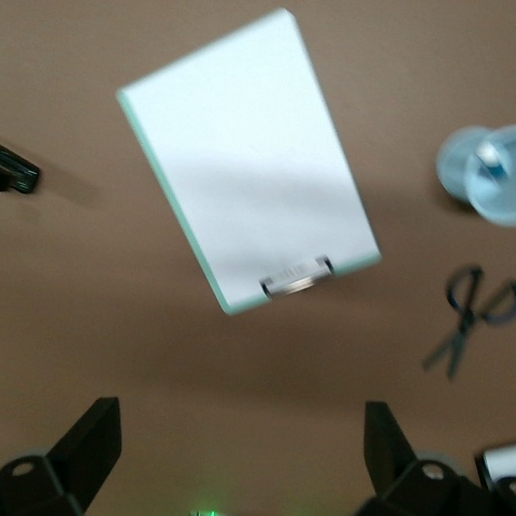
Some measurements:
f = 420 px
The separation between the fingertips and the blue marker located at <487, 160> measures 33.9 cm.
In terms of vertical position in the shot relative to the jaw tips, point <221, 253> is further up.
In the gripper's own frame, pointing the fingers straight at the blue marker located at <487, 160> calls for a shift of 21.1 cm to the right and 12.5 cm up.
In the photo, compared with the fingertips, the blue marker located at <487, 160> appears higher.
